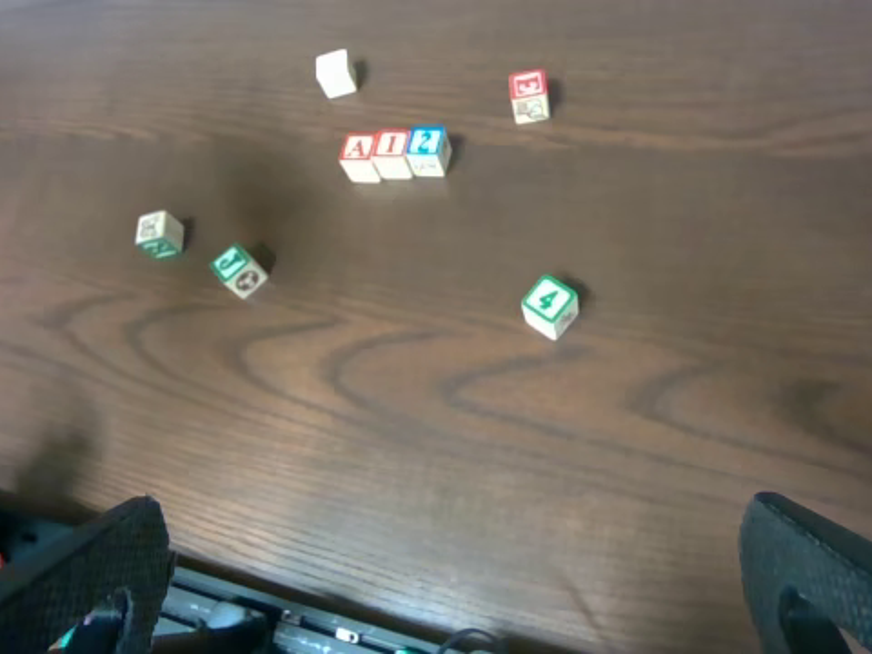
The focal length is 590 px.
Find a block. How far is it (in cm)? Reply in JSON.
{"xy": [553, 300], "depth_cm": 41.4}
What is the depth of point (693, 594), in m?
0.35
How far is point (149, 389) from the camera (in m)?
0.50
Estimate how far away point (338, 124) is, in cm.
57.4
